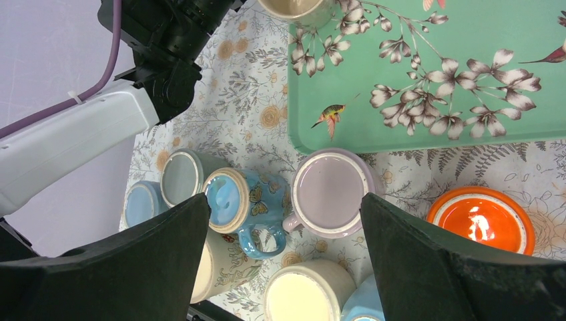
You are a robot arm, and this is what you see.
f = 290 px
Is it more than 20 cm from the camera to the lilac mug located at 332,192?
Yes.
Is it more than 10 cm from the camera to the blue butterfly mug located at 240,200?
Yes.
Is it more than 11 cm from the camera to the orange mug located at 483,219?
Yes.
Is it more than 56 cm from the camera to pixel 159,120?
No.
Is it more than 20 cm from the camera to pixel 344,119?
Yes.
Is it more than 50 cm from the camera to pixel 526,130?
No.
